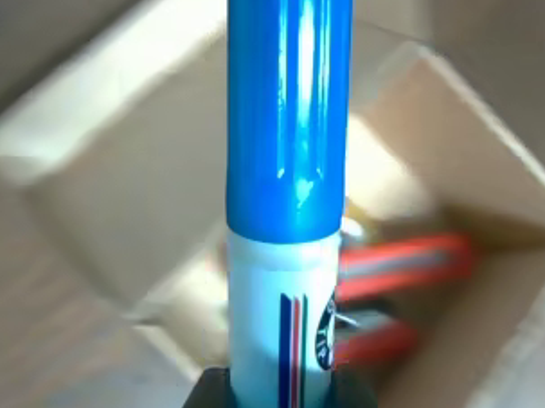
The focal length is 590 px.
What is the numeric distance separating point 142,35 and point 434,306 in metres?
0.244

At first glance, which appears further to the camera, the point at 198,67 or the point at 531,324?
the point at 198,67

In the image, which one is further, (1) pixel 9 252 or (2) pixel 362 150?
(2) pixel 362 150

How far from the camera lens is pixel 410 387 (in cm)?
32.0

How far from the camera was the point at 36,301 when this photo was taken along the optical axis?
326mm

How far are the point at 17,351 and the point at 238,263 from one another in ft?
0.945

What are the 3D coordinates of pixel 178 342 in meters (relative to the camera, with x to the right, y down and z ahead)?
(-0.054, 0.080, 0.339)

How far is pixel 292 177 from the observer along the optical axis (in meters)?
0.071

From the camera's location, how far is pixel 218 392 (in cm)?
8.5

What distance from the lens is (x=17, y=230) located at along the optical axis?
1.078ft

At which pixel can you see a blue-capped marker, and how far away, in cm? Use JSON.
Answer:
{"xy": [294, 139], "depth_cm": 7.0}

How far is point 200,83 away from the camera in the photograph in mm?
331

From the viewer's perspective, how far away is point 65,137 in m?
0.334

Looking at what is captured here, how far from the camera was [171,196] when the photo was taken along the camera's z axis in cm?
27.7

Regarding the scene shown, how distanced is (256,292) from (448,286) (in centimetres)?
31.5

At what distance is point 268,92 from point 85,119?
11.51 inches

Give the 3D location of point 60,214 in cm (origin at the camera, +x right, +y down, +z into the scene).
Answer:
(-12.3, 0.6, 33.5)

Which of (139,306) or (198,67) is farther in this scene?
(198,67)
